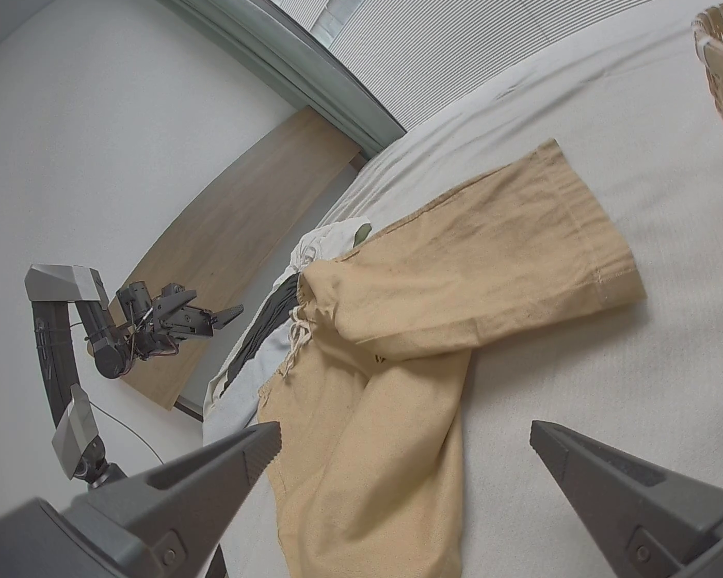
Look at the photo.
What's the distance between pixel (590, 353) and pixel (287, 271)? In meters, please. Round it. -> roughly 0.71 meters
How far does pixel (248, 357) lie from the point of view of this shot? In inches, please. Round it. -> roughly 22 inches
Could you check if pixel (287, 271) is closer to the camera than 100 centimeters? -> yes
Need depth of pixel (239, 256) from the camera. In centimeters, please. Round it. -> roughly 104 centimeters
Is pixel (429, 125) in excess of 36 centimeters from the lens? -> yes
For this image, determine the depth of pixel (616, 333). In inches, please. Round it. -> roughly 4 inches
